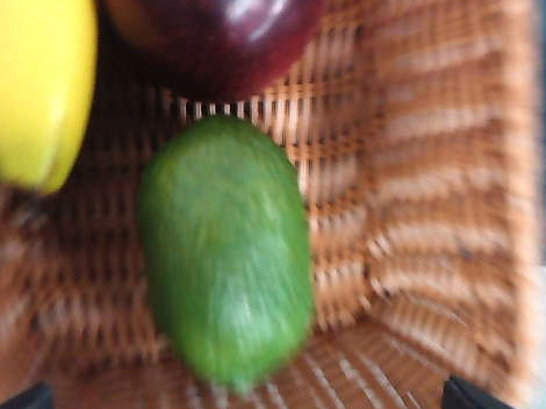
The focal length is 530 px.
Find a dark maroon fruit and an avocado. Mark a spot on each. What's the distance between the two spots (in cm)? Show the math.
Dark maroon fruit: at (218, 29), depth ≈ 14.7 cm
Avocado: at (227, 251), depth ≈ 15.5 cm
Gap in the image plane ≈ 6.1 cm
Depth gap = 15.5 - 14.7 = 0.8 cm
Total distance = sqrt(gap in the image plane^2 + depth gap^2) = sqrt(6.1^2 + 0.8^2) = 6.2 cm
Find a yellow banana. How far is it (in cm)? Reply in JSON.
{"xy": [27, 80], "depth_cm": 15.0}
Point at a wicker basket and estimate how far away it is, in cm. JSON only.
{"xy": [429, 221], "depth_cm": 19.0}
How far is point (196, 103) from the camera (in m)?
0.197
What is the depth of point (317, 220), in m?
0.215
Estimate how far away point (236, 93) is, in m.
0.176
